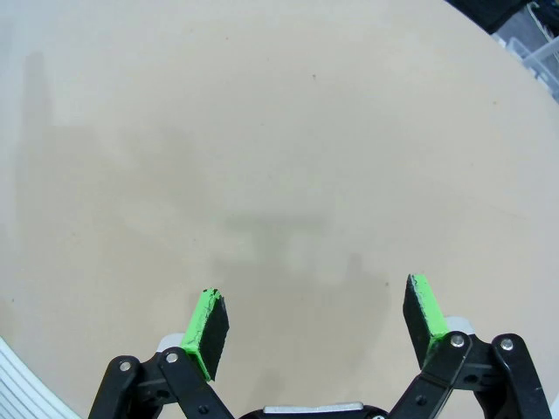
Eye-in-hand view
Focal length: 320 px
Point (479,354) lies at roughly 9 centimeters from the camera.
The distance from the camera to point (364,88) comes out to 26 centimeters.
The estimated depth of point (222,256) from the camera is 24 centimeters.
From the lens, point (130,195) is about 24 centimeters away.
In this image, the depth of point (311,158) is roughly 25 centimeters.
Point (157,175) appears at a camera distance of 24 centimeters.
In camera coordinates, point (10,235) has a depth of 23 centimeters.
